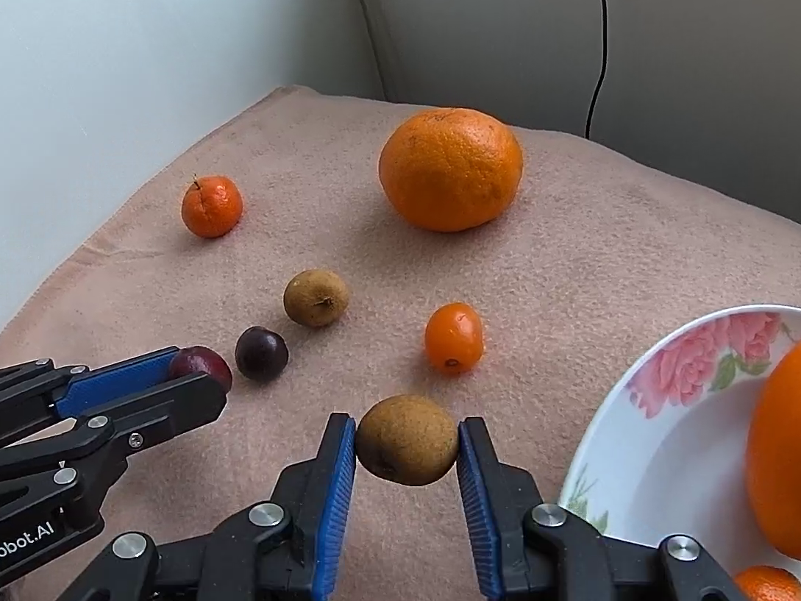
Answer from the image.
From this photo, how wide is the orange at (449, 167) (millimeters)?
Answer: 69
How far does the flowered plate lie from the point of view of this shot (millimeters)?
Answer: 125
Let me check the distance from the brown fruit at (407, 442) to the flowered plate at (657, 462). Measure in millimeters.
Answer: 85
